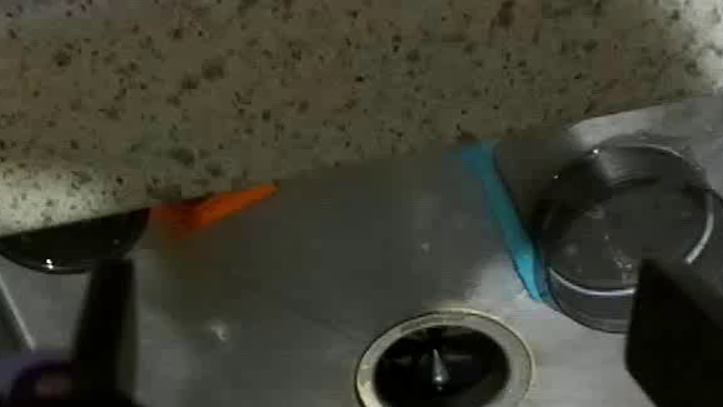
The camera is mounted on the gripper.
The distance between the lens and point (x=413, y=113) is thirteen inches.
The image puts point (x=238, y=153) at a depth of thirteen inches.
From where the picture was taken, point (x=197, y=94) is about thirteen inches away.
